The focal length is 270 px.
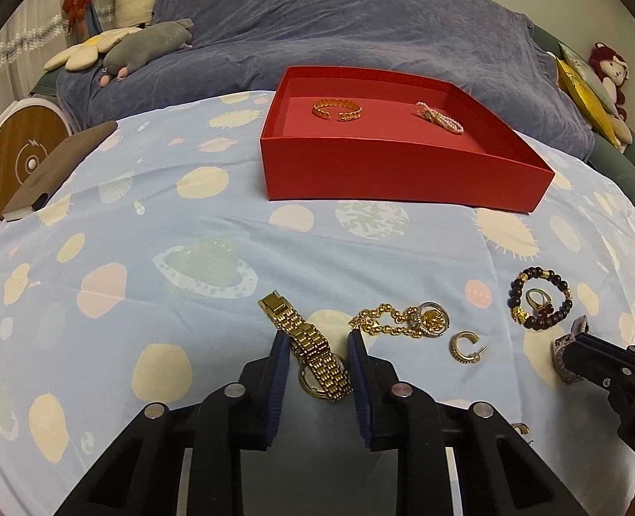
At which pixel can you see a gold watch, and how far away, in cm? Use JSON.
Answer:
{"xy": [314, 357], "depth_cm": 11.7}

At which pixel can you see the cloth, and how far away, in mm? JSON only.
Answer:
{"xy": [188, 241], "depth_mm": 163}

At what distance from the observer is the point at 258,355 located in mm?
120

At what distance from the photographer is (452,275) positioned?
15.1cm

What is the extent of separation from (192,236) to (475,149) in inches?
12.07

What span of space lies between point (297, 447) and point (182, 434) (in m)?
0.054

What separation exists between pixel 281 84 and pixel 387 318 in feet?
0.812

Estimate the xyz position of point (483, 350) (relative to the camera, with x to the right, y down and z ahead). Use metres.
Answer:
(0.090, 0.049, 0.120)

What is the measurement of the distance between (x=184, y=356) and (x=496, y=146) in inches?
13.36

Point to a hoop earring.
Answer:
(465, 349)

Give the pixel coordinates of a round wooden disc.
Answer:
(18,158)

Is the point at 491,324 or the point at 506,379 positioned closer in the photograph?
the point at 506,379

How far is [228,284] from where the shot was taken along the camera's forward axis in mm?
143

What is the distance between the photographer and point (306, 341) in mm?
121

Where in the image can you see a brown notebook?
(58,166)

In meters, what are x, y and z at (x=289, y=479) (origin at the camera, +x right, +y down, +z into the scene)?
(-0.012, 0.091, 0.084)

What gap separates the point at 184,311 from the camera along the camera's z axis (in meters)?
0.131

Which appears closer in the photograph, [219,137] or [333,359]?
[333,359]

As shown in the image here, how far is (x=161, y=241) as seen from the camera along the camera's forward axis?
0.163 m

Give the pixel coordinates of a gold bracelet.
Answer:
(335,108)

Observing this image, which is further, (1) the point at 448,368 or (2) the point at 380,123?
(2) the point at 380,123

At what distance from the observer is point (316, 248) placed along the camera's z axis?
16.1 centimetres

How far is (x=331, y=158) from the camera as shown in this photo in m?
0.162
